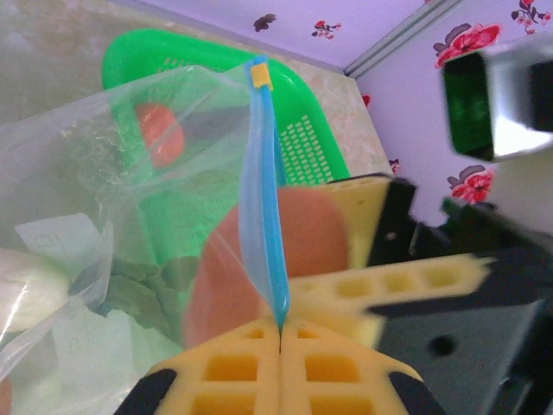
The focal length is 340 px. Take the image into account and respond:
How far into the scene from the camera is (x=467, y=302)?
78 millimetres

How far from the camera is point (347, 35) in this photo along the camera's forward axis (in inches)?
27.04

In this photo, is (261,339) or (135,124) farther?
(135,124)

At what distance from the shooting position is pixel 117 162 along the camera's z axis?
27.0 centimetres

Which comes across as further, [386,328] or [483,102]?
[483,102]

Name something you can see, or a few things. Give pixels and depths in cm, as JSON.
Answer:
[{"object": "zip-top bag", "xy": [86, 151], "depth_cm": 27.1}, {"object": "zipper", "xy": [264, 215], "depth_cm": 9.5}, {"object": "basket", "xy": [304, 145], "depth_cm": 43.8}]

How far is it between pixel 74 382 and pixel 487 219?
0.829ft

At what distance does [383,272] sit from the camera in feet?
0.315

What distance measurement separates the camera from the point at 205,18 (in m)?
0.517

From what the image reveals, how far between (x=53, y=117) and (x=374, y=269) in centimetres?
29.5

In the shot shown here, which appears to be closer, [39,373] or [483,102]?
[483,102]

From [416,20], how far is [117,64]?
0.658 meters

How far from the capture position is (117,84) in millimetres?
259

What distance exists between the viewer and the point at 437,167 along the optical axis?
0.722m

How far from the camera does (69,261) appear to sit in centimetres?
23.9

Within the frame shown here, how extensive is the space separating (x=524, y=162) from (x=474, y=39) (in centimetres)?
66.7

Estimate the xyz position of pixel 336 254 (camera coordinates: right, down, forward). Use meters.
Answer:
(0.025, 0.020, 0.141)

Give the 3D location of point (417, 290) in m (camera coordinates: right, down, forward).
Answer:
(0.035, 0.021, 0.085)
